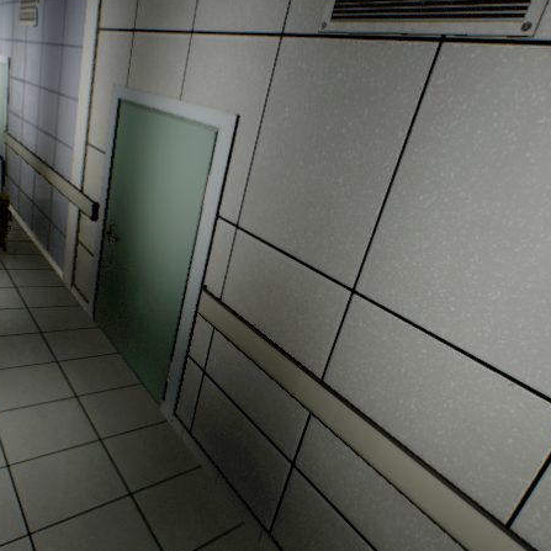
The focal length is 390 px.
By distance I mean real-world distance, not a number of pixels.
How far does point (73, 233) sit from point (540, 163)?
4.42 m

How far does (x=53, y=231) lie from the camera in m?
5.09

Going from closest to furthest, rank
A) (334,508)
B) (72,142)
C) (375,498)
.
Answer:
(375,498) < (334,508) < (72,142)

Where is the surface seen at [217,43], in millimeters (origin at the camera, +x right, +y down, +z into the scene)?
(-334, -1377, 2501)

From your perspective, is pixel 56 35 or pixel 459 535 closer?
pixel 459 535

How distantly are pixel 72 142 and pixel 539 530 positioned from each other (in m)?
5.01

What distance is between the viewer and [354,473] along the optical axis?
5.66 ft

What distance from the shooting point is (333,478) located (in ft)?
5.96

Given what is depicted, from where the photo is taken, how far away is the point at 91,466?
2.44 m

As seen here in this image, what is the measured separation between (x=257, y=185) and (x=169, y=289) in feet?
3.78

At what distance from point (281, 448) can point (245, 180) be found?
1.50 m

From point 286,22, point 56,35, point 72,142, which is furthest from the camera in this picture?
point 56,35

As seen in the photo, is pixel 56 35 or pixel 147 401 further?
pixel 56 35

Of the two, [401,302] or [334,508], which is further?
[334,508]

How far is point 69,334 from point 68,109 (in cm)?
248

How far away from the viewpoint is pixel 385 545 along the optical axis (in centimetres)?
160

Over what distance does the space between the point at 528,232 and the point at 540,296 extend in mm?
210

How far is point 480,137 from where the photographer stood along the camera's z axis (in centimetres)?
135

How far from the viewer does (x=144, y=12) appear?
3200 mm

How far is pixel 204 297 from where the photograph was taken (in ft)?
8.35

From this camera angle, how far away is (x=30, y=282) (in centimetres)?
455

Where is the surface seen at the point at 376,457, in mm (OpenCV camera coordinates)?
(428, 770, 1580)

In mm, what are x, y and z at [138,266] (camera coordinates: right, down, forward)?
(-1103, -56, 3329)
